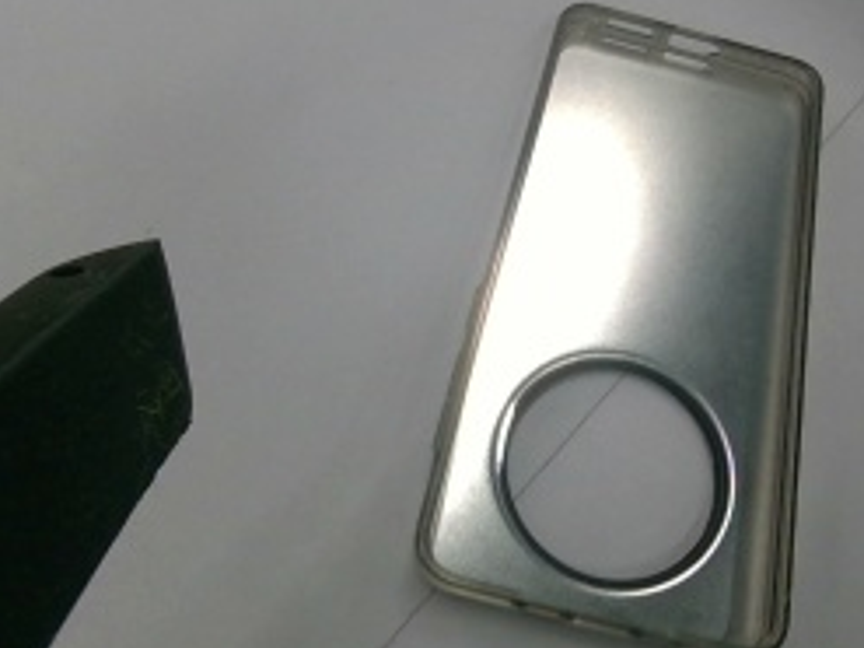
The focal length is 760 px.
The phone case at (631, 387) width?
Answer: 83mm
What is the distance between the camera and the phone case at (631, 387)?
Answer: 185mm
